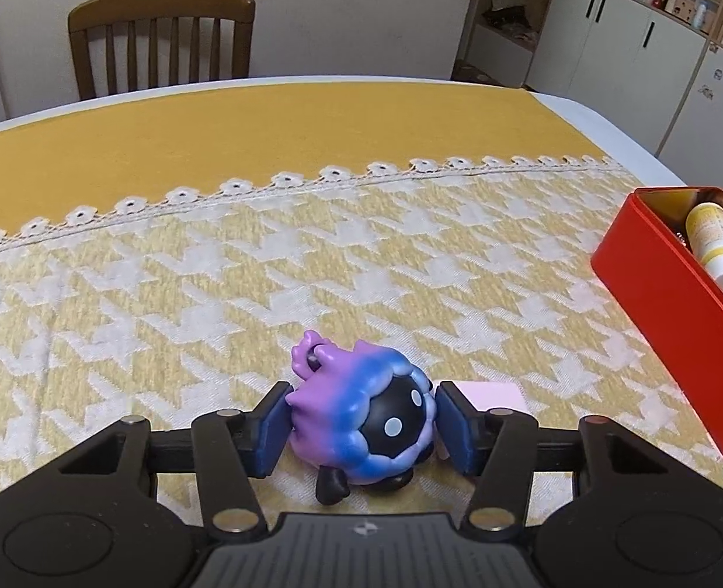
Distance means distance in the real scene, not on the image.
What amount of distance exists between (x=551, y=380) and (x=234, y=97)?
1.123ft

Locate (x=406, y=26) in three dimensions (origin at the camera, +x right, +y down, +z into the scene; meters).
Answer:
(0.124, -0.741, 1.045)

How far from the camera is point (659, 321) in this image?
22.2 centimetres

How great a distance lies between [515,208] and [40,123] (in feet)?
1.38

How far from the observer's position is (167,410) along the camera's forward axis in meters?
0.17

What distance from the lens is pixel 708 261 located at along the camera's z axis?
251mm

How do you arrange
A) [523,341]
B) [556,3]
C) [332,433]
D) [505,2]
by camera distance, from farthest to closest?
1. [505,2]
2. [556,3]
3. [523,341]
4. [332,433]

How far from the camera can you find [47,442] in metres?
0.14

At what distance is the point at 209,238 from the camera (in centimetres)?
23.4

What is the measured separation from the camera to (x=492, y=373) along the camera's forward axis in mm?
202

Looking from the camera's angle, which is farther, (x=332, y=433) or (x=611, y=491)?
(x=332, y=433)

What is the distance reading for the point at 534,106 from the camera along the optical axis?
0.47 metres

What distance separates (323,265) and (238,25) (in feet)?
2.44

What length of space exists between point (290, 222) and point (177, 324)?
9.3 centimetres

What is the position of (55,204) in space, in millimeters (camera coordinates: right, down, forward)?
(-203, -58, 234)

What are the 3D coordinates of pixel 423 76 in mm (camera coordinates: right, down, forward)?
(184, -653, 1191)

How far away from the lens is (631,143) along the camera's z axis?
0.48m

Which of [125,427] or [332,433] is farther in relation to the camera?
[332,433]

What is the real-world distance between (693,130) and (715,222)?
1.80m

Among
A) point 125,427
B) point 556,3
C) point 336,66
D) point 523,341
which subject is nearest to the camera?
point 125,427

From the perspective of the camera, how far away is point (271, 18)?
0.89 m

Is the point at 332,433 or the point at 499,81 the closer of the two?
the point at 332,433

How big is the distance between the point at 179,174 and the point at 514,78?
2.69 m
